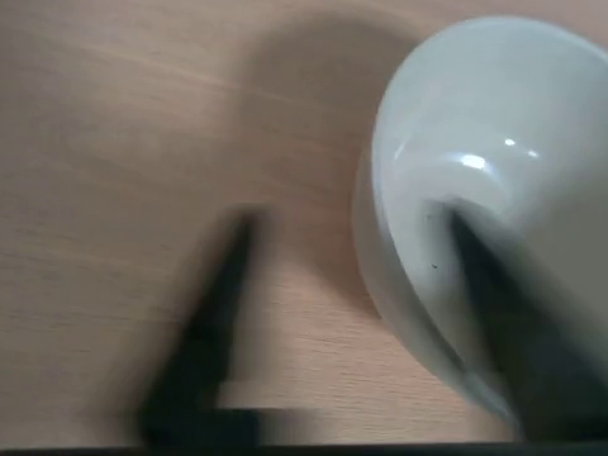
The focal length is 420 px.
**is the surface at (x=307, y=389) further away than 0.078 meters from cam
(A) No
(B) Yes**
B

**What distance is the surface at (x=327, y=275) from the camera at?
(A) 0.545 meters
(B) 0.187 meters
(C) 0.110 meters
(D) 0.319 meters**
B

**Is the surface at (x=304, y=166) at less than 0.09 meters from the camera?
(A) No
(B) Yes**
A

**Can you tell how far the surface at (x=376, y=416) is from the camera?
(A) 0.094 meters
(B) 0.173 meters**
B

